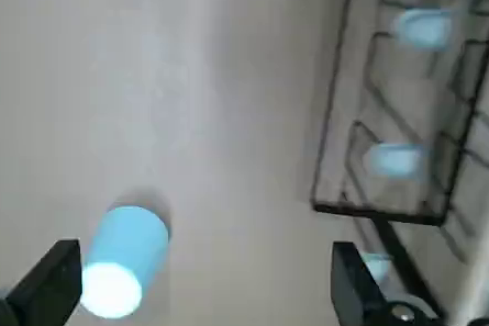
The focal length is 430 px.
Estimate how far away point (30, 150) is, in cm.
41.3
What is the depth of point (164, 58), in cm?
38.5
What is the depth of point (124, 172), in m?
0.416
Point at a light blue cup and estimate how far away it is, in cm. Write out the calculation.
Location: (128, 251)
Endpoints: (97, 315), (148, 209)
Span in the image = sqrt((148 - 97)^2 + (315 - 209)^2) = 118 px
Real span: about 10.4 cm
Distance from the camera = focal length * real span / span in the image = 430 * 10.4 / 118 = 37.9 cm
